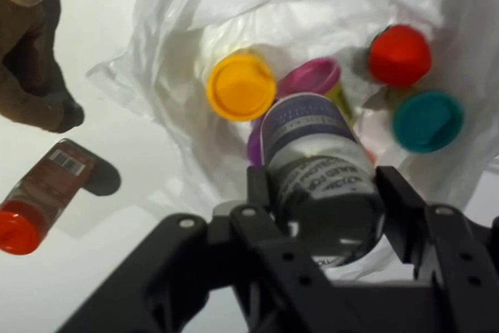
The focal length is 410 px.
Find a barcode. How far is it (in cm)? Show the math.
Position in the image: (67, 162)
Endpoints: (52, 153), (81, 170)
Span in pixels = √((81 - 52)² + (170 - 153)²) = 34 px
True span ≈ 2.9 cm
Depth = focal length · true span / span in pixels = 410 · 2.9 / 34 = 35.0 cm
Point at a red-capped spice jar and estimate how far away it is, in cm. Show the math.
Position in the image: (42, 193)
Endpoints: (21, 179), (61, 214)
Span in pixels = √((61 - 21)² + (214 - 179)²) = 53 px
True span ≈ 4.3 cm
Depth = focal length · true span / span in pixels = 410 · 4.3 / 53 = 33.3 cm
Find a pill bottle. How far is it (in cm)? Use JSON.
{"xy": [316, 149], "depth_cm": 15.3}
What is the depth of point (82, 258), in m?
0.48
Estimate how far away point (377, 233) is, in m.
0.14
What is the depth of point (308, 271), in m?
0.09
